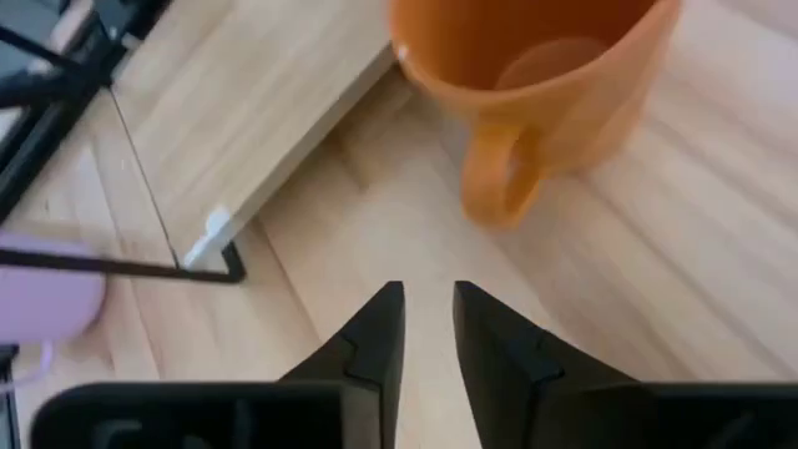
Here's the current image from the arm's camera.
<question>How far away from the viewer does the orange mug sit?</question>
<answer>8.1 inches.</answer>
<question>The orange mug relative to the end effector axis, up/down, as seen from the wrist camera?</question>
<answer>Up: 2.4 inches.</answer>
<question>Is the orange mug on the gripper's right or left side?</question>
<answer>Right.</answer>
